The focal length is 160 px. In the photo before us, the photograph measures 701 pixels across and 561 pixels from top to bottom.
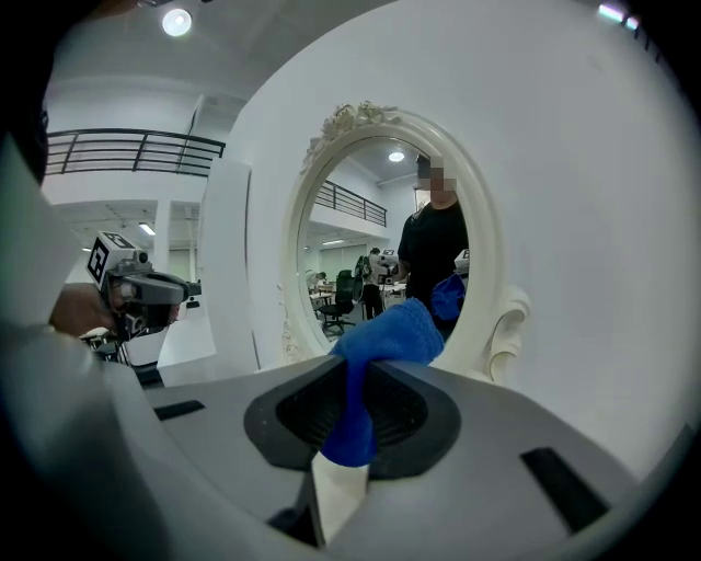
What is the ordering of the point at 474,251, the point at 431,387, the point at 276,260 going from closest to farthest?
the point at 431,387 → the point at 474,251 → the point at 276,260

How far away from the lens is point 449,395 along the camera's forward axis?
0.06 metres

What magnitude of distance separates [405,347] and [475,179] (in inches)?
9.29

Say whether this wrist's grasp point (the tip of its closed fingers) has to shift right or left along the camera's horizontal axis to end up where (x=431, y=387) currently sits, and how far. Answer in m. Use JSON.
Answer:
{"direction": "right", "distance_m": 0.043}

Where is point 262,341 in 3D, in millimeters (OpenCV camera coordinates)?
(-538, 375, 875)

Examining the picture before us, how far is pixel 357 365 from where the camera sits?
0.319ft

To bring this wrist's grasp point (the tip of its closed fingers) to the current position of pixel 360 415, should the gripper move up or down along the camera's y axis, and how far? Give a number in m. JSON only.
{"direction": "down", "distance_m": 0.045}

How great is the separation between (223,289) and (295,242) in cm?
68.4

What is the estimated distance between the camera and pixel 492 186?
16.5 cm

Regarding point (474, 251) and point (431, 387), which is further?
point (474, 251)

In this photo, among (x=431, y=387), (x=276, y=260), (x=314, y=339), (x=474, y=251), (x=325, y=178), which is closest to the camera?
(x=431, y=387)

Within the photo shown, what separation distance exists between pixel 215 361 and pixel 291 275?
848 mm

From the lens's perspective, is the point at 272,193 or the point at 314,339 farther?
the point at 272,193

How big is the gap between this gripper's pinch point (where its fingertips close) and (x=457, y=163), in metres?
0.28

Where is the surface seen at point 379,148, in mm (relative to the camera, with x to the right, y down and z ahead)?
(60, -297, 320)

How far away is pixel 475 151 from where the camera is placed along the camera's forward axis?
0.17 metres

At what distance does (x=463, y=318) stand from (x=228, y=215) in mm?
1176

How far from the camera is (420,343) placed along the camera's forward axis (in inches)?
4.16

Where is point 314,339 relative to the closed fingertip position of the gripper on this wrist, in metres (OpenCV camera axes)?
(-0.107, 0.129, 0.364)

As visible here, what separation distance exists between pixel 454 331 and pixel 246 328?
3.651 ft

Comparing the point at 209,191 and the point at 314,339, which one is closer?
the point at 314,339

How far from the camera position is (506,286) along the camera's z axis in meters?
0.17

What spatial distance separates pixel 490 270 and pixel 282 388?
25.0 centimetres

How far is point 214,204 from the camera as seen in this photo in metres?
0.74

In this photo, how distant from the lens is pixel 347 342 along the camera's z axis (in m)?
0.10

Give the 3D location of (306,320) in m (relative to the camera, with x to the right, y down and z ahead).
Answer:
(-0.145, 0.131, 0.491)

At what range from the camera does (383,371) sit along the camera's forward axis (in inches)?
3.31
